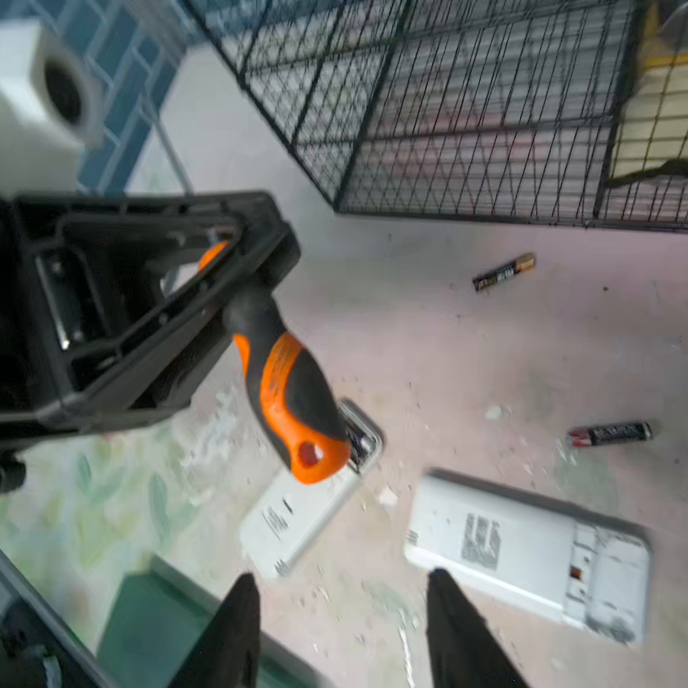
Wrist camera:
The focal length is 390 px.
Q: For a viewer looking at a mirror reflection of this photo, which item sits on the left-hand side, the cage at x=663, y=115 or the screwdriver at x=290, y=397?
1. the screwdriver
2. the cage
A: 2. the cage
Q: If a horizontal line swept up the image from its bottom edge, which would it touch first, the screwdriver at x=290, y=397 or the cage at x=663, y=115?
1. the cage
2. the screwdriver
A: 2. the screwdriver
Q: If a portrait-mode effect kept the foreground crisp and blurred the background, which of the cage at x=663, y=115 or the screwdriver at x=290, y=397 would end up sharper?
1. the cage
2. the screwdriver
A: 2. the screwdriver
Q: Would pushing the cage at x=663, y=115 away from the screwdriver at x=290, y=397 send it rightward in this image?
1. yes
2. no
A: 1. yes
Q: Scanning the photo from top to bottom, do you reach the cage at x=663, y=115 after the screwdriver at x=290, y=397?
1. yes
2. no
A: 2. no
